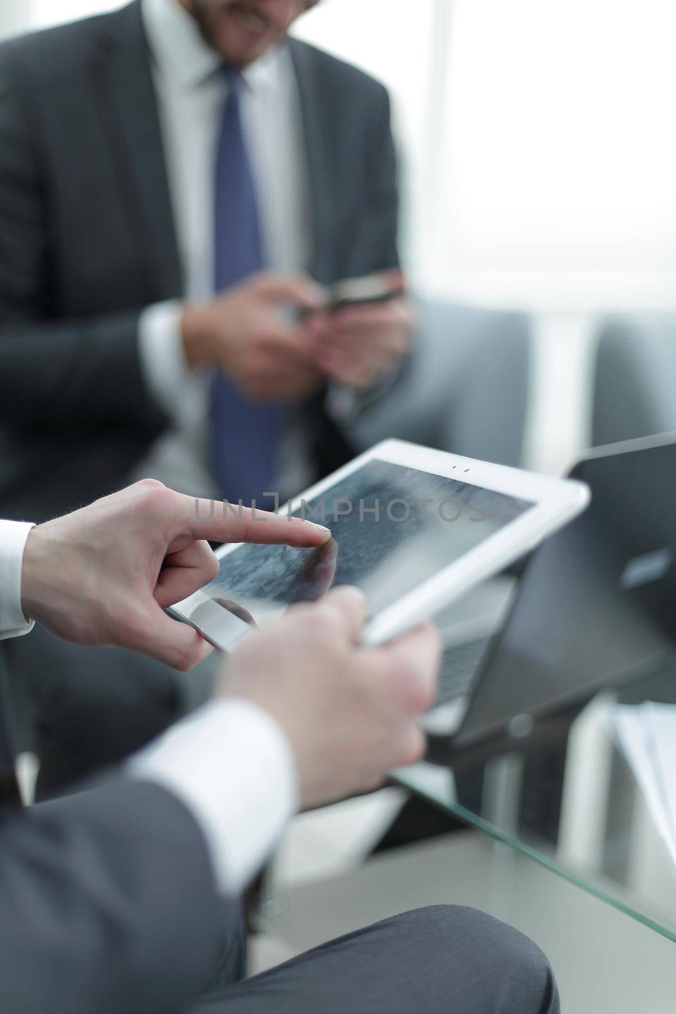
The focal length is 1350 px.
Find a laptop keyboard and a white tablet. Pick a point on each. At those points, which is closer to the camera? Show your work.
Laptop keyboard: pixel (460, 668), depth ≈ 101.8 cm
White tablet: pixel (389, 540), depth ≈ 77.1 cm
Comparison: 77.1 < 101.8
Answer: white tablet
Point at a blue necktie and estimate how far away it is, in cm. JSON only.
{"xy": [236, 263], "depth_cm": 142.4}
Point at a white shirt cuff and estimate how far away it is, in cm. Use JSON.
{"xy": [227, 783], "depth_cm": 62.6}
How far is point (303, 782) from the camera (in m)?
0.646
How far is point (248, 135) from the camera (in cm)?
137.6
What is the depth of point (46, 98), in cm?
128.6
